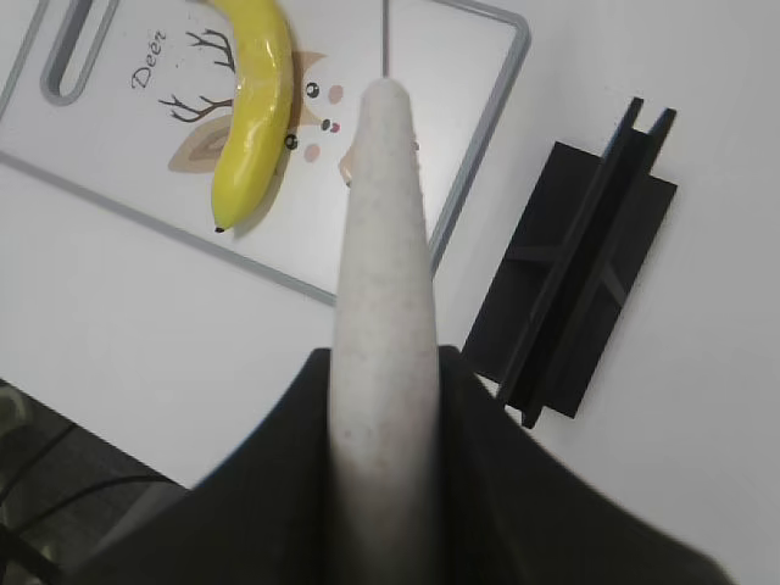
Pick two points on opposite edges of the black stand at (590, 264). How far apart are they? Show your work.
Actual size ≈ 7.7 cm
Endpoints: (515, 231), (632, 283)
Size in the image = √((632 − 515)² + (283 − 231)²) = 128 px
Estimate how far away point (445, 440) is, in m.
0.093
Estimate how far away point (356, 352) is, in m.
0.098
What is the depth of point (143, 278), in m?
0.442
